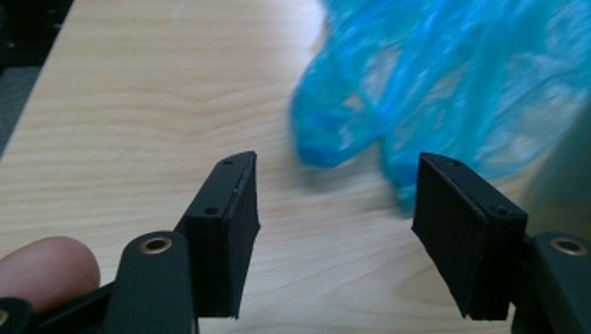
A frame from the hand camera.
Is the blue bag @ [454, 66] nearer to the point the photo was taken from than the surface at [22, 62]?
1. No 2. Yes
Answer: 2
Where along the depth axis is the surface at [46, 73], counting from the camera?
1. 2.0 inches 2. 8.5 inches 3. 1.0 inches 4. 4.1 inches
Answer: 2
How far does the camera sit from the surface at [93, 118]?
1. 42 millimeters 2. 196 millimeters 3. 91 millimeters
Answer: 2
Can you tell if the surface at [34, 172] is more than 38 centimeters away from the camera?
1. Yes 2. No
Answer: 2
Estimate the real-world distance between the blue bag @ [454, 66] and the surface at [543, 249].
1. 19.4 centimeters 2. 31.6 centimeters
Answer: 1
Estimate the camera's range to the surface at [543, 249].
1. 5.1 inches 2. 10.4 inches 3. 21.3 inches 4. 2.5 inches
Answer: 4
